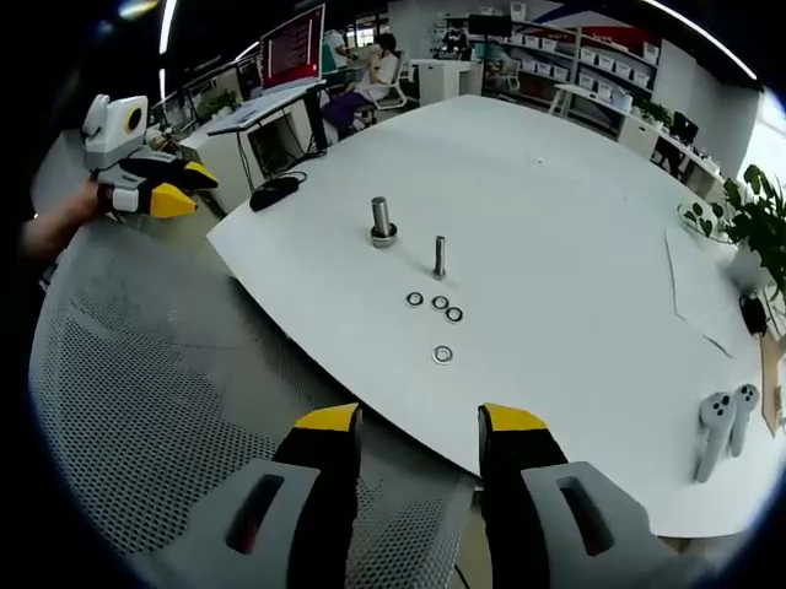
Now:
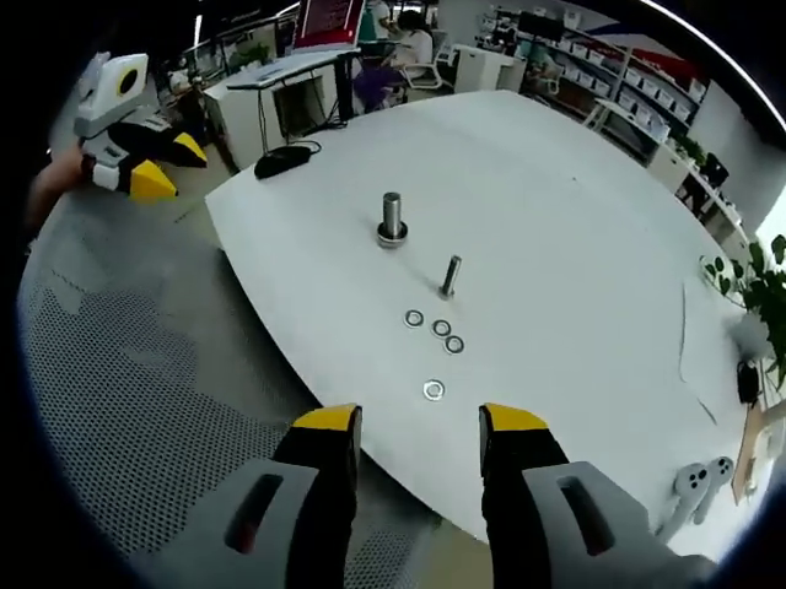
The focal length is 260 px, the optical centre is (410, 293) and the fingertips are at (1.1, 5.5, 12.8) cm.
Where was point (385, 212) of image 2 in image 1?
[374, 216]
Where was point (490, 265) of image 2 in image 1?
[474, 245]
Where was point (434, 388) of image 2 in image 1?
[442, 354]
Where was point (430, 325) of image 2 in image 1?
[430, 302]
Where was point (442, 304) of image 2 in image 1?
[438, 284]
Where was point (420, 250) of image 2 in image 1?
[410, 242]
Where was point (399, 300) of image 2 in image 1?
[398, 286]
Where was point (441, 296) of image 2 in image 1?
[435, 277]
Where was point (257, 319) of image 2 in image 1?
[275, 328]
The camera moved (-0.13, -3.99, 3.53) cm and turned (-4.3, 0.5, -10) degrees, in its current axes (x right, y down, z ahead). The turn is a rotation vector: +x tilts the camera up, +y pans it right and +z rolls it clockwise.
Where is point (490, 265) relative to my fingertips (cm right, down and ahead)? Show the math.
Match in image 1: (474, 245)
Lens distortion: small
Without the rotation = (474, 245) rotated by (4.3, -0.5, 10) degrees = (482, 237)
Parallax in y = 237 − 265 = -28 px
Pixels from centre = 237 − 293 = -56 px
Depth = (focal length × move down − pixels from centre × move ahead) ÷ parallax = (260 × (-3.99) − (-56) × 3.53) ÷ (-28) = (-1037.4 − (-197.68)) ÷ (-28) = -839.72 ÷ (-28) = 30.0 cm
Right of the camera ≈ 9.6 cm
Down from the camera ≈ -3.3 cm
From the fingertips = (right, down, depth) − fingertips = (9.6, -3.3, 30.0) − (1.1, 5.5, 12.8) = (8.5, -8.8, 17.2) cm
Between the fingers? no
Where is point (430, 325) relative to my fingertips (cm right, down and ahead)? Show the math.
Match in image 1: (430, 302)
Lens distortion: small
Without the rotation = (430, 302) rotated by (4.3, -0.5, 10) degrees = (428, 286)
Parallax in y = 286 − 325 = -39 px
Pixels from centre = 286 − 293 = -7 px
Depth = (focal length × move down − pixels from centre × move ahead) ÷ parallax = (260 × (-3.99) − (-7) × 3.53) ÷ (-39) = (-1037.4 − (-24.71)) ÷ (-39) = -1012.69 ÷ (-39) = 26.0 cm
Right of the camera = (x − centre x) × depth ÷ focal length = (430 − 410) × 26.0 ÷ 260 = 2.0 cm
Down from the camera = (y − centre y) × depth ÷ focal length = (325 − 293) × 26.0 ÷ 260 = 3.2 cm
From the fingertips = (right, down, depth) − fingertips = (2.0, 3.2, 26.0) − (1.1, 5.5, 12.8) = (0.9, -2.3, 13.2) cm
Between the fingers? no
